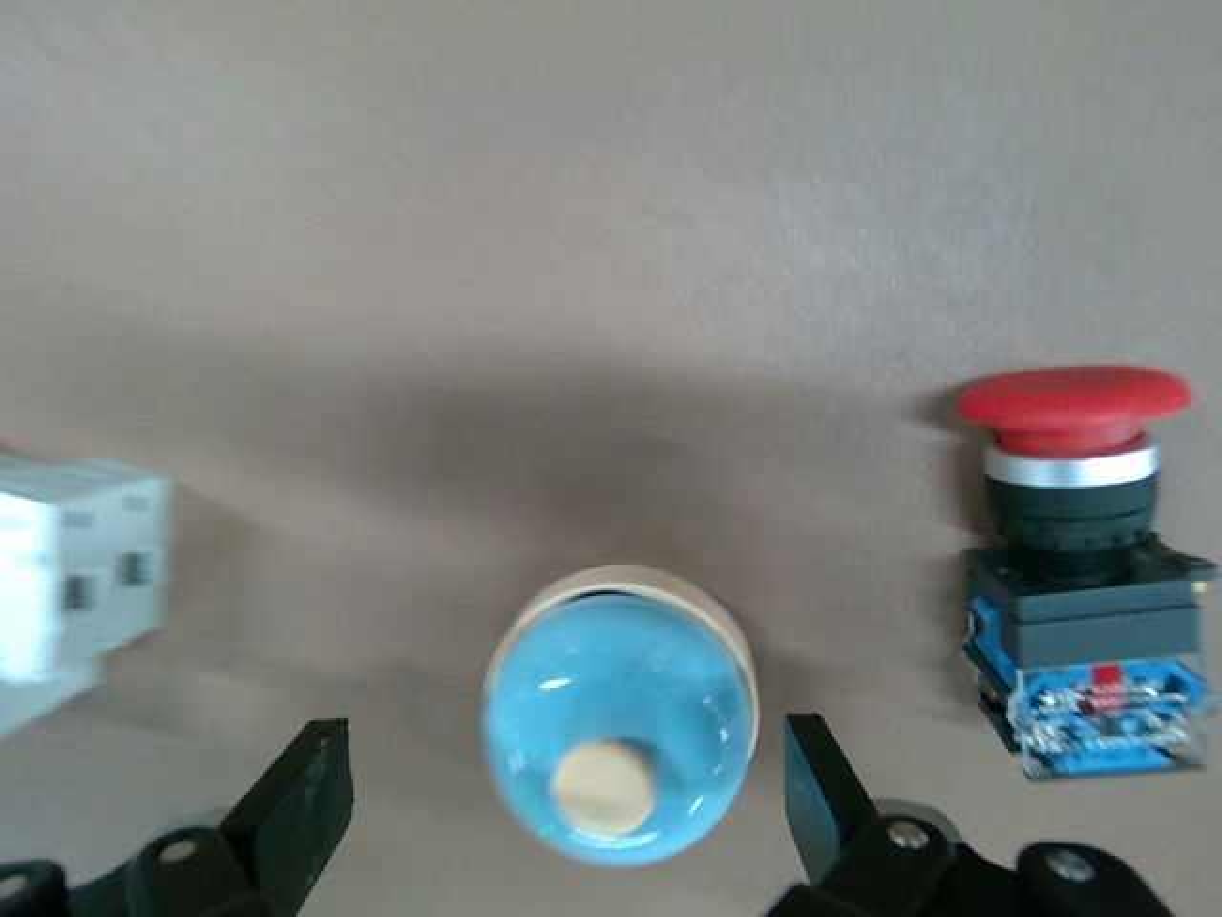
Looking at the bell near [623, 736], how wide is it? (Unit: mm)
Just about 58 millimeters.
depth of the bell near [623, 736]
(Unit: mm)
I'd say 143 millimeters.
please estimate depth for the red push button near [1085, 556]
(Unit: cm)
Approximately 13.9 centimeters.
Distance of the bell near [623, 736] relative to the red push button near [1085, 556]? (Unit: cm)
My estimate is 9.4 centimeters.
